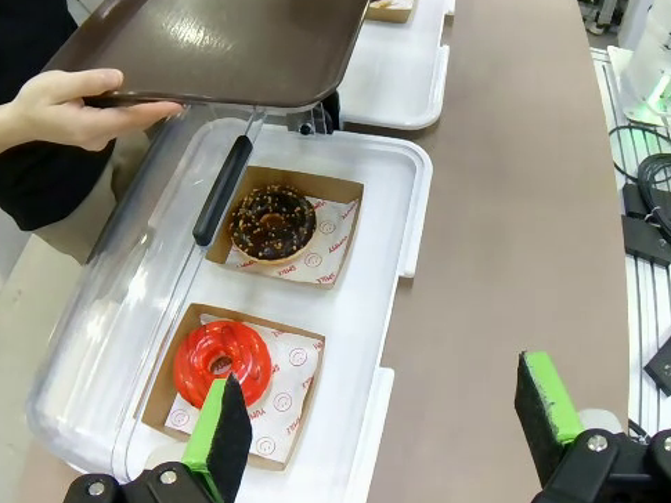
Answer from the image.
The scene depth at the spot at (273, 206) is 54 cm.
From where the picture was taken, the spot at (644, 145) is about 79 cm away.
Seen from the camera, the spot at (497, 329) lies at a depth of 48 cm.
The depth of the spot at (187, 242) is 55 cm.
